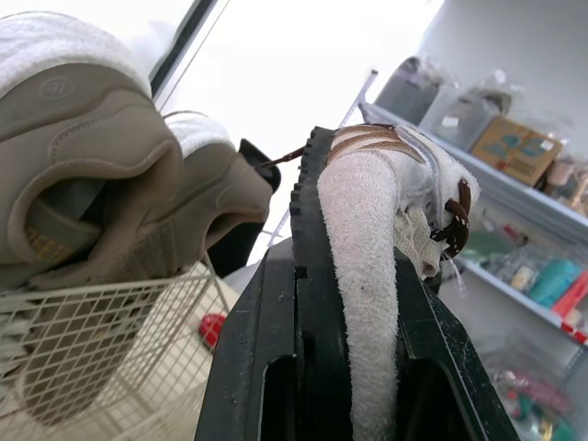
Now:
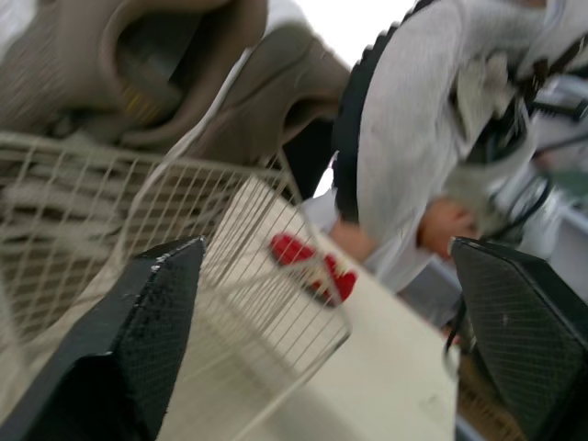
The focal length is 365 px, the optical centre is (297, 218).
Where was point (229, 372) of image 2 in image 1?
out of view
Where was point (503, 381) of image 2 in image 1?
on the gripper
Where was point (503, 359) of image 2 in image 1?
on the gripper
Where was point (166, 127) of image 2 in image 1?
[81, 265]
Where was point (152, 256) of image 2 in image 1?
on the gripper
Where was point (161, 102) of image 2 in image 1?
[75, 243]
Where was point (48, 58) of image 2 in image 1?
out of view
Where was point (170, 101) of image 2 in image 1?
[85, 240]
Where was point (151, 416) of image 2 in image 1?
on the gripper
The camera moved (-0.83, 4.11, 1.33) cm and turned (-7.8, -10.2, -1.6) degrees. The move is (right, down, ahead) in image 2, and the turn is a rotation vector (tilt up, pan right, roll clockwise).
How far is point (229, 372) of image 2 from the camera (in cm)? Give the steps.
Same point in image 1: out of view, so can't triangulate
Estimated depth: about 35.3 cm
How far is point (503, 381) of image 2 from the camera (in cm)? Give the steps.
Same point in image 1: it moves with the camera, so can't triangulate
Estimated depth: about 7.7 cm
